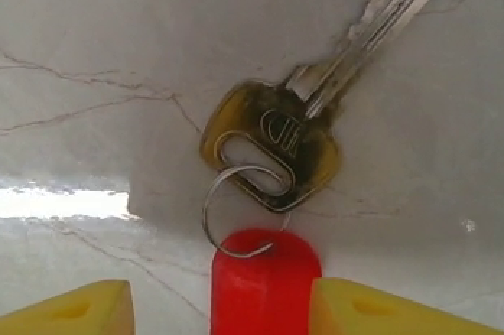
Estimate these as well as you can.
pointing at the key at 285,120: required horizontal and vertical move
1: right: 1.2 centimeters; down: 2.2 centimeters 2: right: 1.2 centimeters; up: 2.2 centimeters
2
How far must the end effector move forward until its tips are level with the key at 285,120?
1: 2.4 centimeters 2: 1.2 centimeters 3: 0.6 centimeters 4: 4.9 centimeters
1
